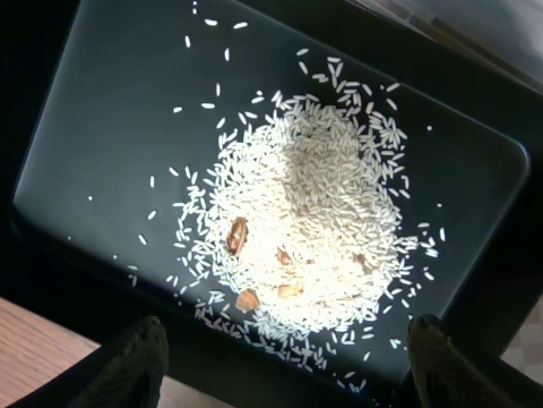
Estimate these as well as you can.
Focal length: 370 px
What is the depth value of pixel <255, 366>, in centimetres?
About 20.7 cm.
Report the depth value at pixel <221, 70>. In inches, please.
Estimated at 7.5 in.
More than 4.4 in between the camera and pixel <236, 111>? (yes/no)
Yes
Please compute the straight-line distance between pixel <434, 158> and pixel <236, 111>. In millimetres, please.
Somewhere around 107 mm.
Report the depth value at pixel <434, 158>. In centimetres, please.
18.9 cm or so.
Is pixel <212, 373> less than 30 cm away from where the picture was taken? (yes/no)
Yes
